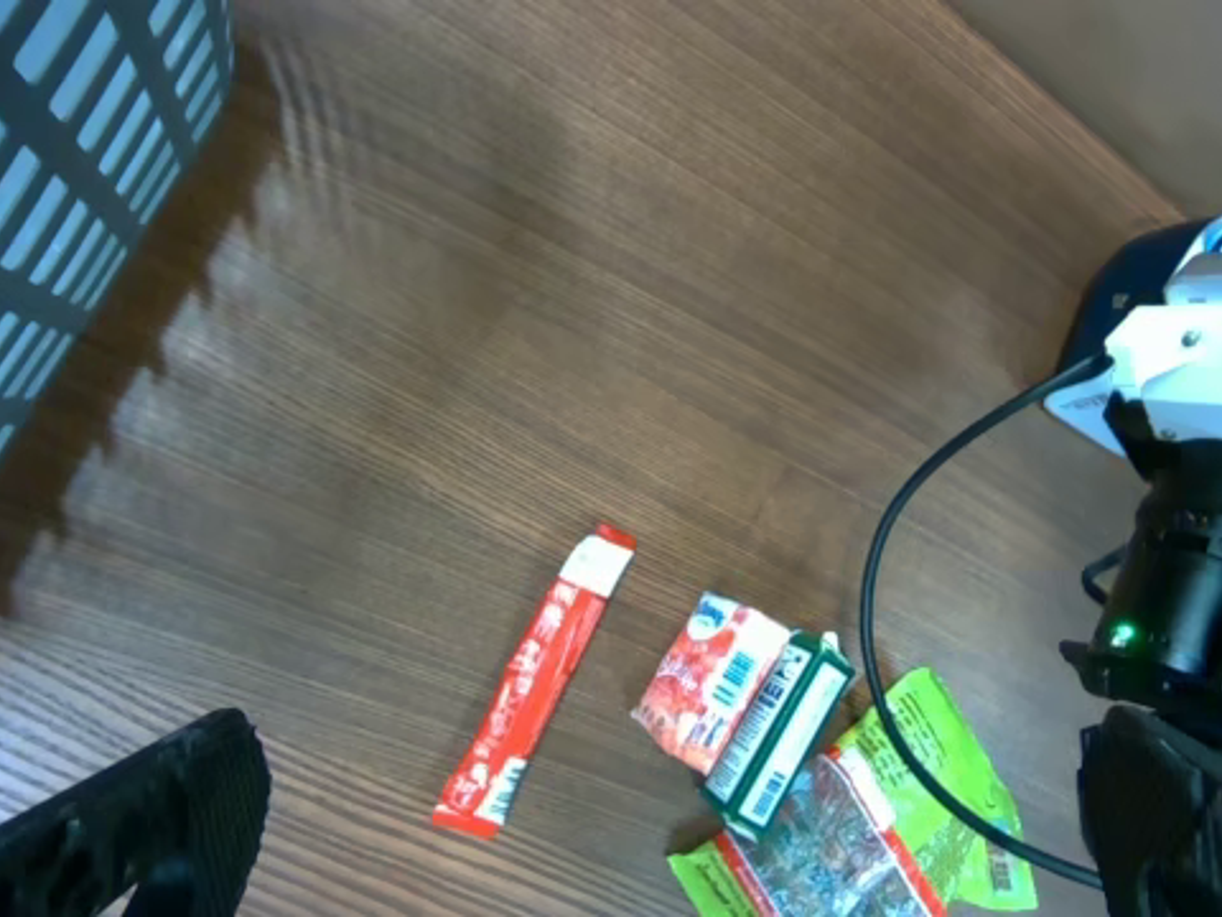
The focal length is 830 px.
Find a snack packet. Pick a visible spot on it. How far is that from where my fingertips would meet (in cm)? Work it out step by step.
Where the fingertips would meet: at (670, 752), depth ≈ 9.5 cm
Snack packet: at (719, 661), depth ≈ 36.8 cm
Ahead = object depth − fingertip depth = 36.8 − 9.5 = 27.3 cm
Right of the fingertips ≈ 1.9 cm
Down from the fingertips ≈ 5.6 cm
Distance = √(ahead² + right² + down²) = √(27.3² + 1.9² + 5.6²) = 27.9 cm
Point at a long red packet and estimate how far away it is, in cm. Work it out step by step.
Pixel: (477, 801)
Edge pixels: (462, 828), (613, 527)
Span in pixels = √((613 − 462)² + (828 − 527)²) = 337 px
Physical span ≈ 15.2 cm
Depth = focal length × physical span / span in pixels = 830 × 15.2 / 337 = 37.4 cm
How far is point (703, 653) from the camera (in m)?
0.379
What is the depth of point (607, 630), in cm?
40.3
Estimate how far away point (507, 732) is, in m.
0.378
